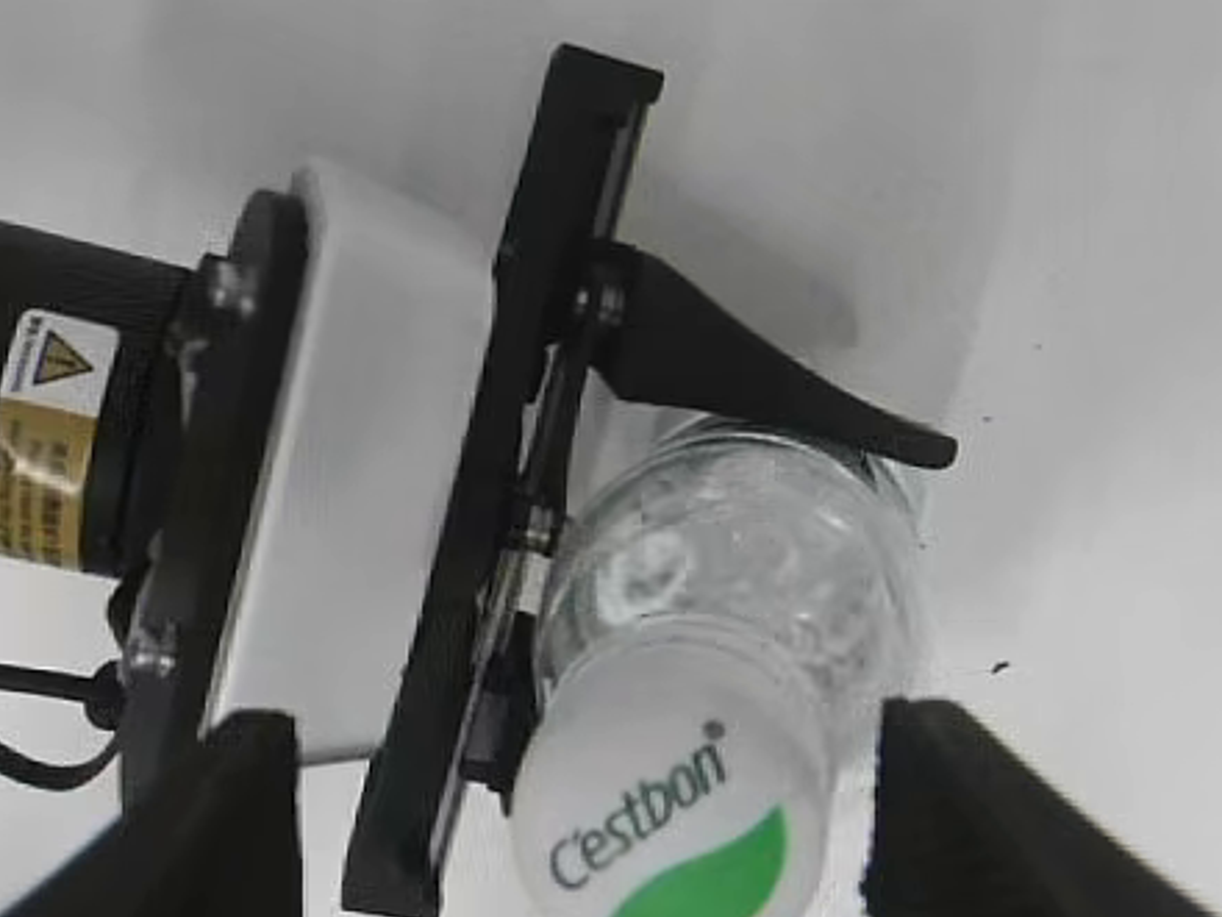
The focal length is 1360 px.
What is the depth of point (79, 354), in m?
0.21
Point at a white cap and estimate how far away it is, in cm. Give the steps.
Location: (673, 779)
Endpoints: (534, 742), (821, 869)
Span in the image = √((821 − 534)² + (869 − 742)²) = 314 px
Physical span ≈ 3.0 cm
Distance from the camera = focal length × physical span / span in the image = 1360 × 3.0 / 314 = 13.0 cm
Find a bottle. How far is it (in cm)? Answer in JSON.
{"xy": [723, 632], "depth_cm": 14.0}
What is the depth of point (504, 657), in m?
0.25
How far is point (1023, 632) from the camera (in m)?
0.32
